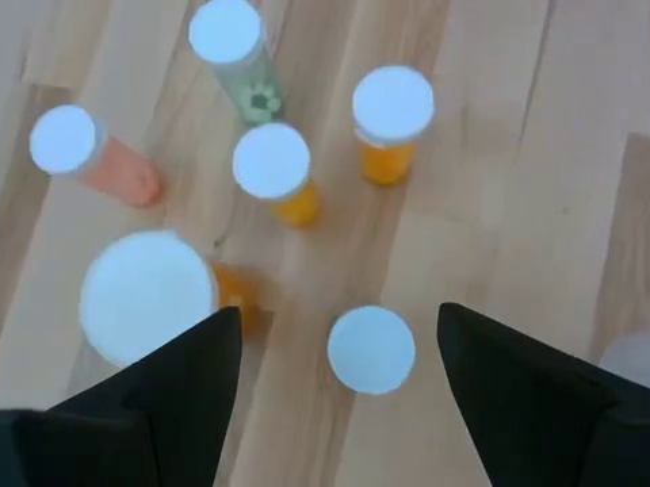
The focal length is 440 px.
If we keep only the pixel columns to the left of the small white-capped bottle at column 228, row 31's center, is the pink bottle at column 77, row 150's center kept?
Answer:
yes
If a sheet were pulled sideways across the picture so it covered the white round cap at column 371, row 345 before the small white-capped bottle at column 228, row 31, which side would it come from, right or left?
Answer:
right
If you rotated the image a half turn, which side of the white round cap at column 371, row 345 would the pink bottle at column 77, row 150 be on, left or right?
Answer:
right
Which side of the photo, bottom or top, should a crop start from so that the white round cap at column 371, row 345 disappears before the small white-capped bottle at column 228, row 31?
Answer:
bottom
